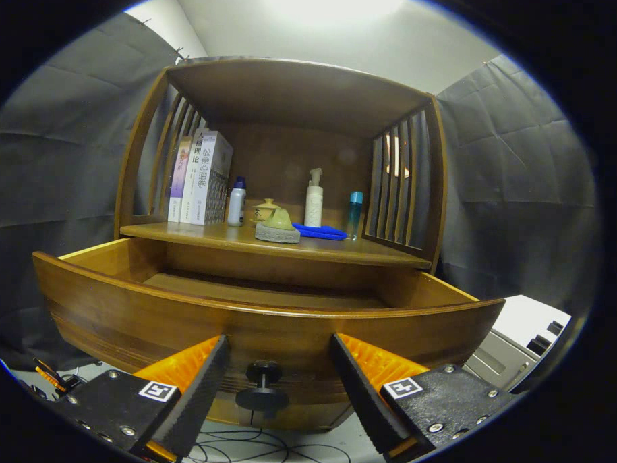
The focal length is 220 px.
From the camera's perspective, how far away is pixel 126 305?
0.112m

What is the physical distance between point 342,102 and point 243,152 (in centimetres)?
33.7

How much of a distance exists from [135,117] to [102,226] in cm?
62.1

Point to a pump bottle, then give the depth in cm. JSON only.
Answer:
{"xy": [313, 198], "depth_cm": 56.5}

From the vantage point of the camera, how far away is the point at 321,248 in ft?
1.152

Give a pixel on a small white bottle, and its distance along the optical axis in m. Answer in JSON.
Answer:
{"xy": [237, 203], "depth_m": 0.500}

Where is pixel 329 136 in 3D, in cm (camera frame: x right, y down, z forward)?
(7.5, -34.2, 63.8)

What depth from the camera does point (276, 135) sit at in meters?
0.614

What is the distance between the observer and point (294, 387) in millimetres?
132

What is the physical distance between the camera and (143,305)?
11.5cm

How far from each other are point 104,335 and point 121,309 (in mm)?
50

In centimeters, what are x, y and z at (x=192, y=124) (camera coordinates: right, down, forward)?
(-28.4, -32.6, 45.0)

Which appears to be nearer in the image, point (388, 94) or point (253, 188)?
point (388, 94)

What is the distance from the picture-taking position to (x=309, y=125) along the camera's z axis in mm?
600

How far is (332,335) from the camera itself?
0.135 meters

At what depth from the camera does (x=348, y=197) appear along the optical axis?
66.6 centimetres

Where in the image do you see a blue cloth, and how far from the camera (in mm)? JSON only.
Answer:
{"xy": [321, 231], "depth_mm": 494}

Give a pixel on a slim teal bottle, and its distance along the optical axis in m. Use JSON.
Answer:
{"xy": [355, 215], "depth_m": 0.576}

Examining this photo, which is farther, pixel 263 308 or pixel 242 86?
pixel 242 86

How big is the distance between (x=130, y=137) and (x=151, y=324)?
340mm

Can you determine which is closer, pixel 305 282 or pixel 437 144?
pixel 437 144
